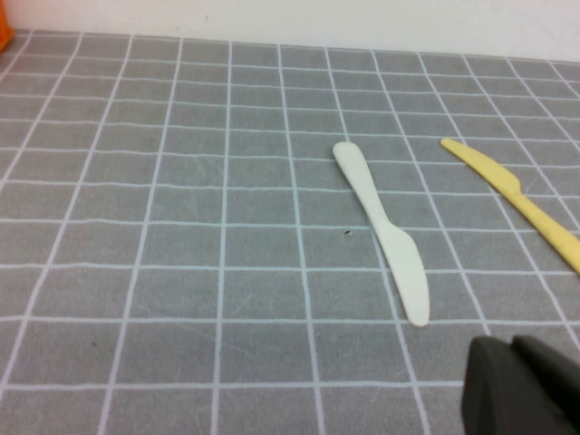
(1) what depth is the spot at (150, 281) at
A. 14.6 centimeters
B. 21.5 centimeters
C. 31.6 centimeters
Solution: C
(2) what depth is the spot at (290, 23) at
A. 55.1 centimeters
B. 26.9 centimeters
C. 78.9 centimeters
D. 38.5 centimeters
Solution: A
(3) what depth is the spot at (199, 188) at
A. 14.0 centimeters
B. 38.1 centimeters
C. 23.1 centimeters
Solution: B
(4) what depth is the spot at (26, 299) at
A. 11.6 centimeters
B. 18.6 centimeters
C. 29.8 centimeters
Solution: C
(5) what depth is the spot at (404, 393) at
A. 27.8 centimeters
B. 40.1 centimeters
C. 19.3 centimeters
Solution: A
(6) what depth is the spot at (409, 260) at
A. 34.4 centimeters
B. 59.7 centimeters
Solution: A
